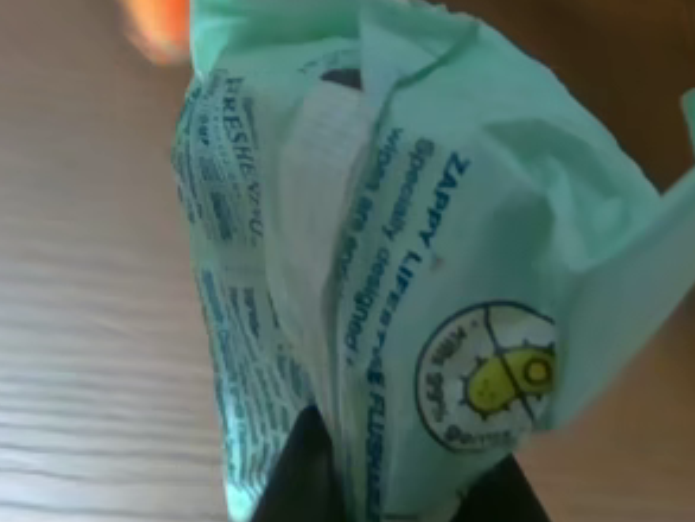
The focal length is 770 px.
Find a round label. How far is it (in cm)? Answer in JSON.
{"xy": [487, 354], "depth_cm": 6.5}
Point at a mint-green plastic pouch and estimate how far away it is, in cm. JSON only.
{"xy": [451, 259], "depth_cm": 6.5}
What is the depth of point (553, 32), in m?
0.215
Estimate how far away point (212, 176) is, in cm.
9.2
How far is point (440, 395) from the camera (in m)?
0.067
